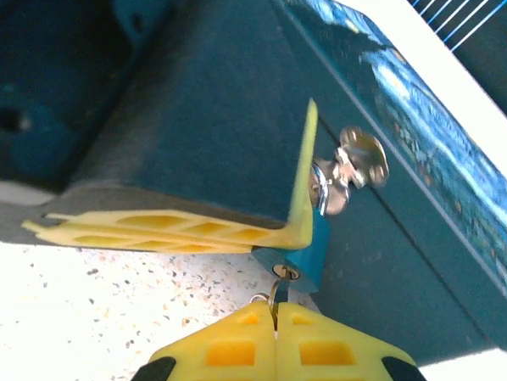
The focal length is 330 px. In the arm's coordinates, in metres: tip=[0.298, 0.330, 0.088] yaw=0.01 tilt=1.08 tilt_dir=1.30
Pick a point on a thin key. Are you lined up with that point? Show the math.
Thin key: pixel (278, 289)
Going straight down, the gripper lands at: (202, 352)
Gap right in the image ~ 0.000 m
Gap up in the image ~ 0.009 m
Image right, in the arm's axes = (cos(yaw), sin(yaw)) = (cos(0.01), sin(0.01)) = (1.000, 0.010)
Image up, in the arm's axes = (-sin(yaw), cos(yaw)) = (-0.010, 1.000)
Move = gap right * image right + gap up * image up = 0.000 * (1.000, 0.010) + 0.009 * (-0.010, 1.000) = (0.000, 0.009) m
New position = tip + move = (0.298, 0.330) + (0.000, 0.009) = (0.298, 0.339) m
Distance to move = sqrt(0.000**2 + 0.009**2) = 0.009 m
Lined up (within 0.02 m)? 0.009 < 0.02, so yes
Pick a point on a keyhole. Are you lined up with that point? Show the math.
Keyhole: pixel (286, 271)
Going straight down, the gripper lands at: (202, 352)
Gap right in the image ~ 0.002 m
Gap up in the image ~ 0.014 m
Image right, in the arm's axes = (cos(yaw), sin(yaw)) = (cos(0.01), sin(0.01)) = (1.000, 0.010)
Image up, in the arm's axes = (-sin(yaw), cos(yaw)) = (-0.010, 1.000)
Move = gap right * image right + gap up * image up = 0.002 * (1.000, 0.010) + 0.014 * (-0.010, 1.000) = (0.002, 0.014) m
New position = tip + move = (0.298, 0.330) + (0.002, 0.014) = (0.300, 0.344) m
Distance to move = sqrt(0.002**2 + 0.014**2) = 0.014 m
Lined up (within 0.02 m)? 0.014 < 0.02, so yes
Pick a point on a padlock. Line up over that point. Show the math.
Padlock: pixel (312, 245)
Going straight down, the gripper lands at: (202, 352)
Gap right in the image ~ 0.008 m
Gap up in the image ~ 0.021 m
Image right, in the arm's axes = (cos(yaw), sin(yaw)) = (cos(0.01), sin(0.01)) = (1.000, 0.010)
Image up, in the arm's axes = (-sin(yaw), cos(yaw)) = (-0.010, 1.000)
Move = gap right * image right + gap up * image up = 0.008 * (1.000, 0.010) + 0.021 * (-0.010, 1.000) = (0.008, 0.021) m
New position = tip + move = (0.298, 0.330) + (0.008, 0.021) = (0.306, 0.351) m
Distance to move = sqrt(0.008**2 + 0.021**2) = 0.022 m
Lined up before moving (within 0.02 m)? 0.022 >= 0.02, so no
